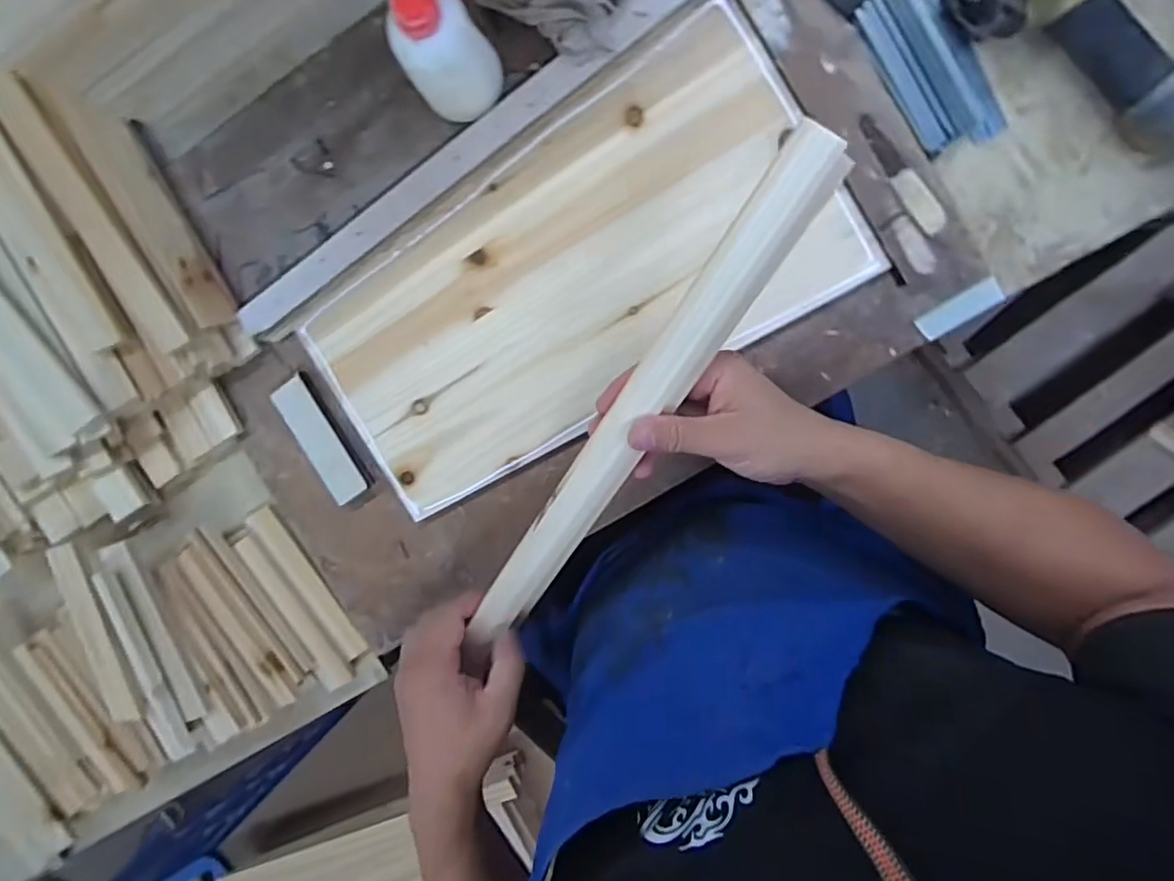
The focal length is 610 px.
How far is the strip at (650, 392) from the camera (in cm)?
39.2
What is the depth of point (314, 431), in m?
0.512
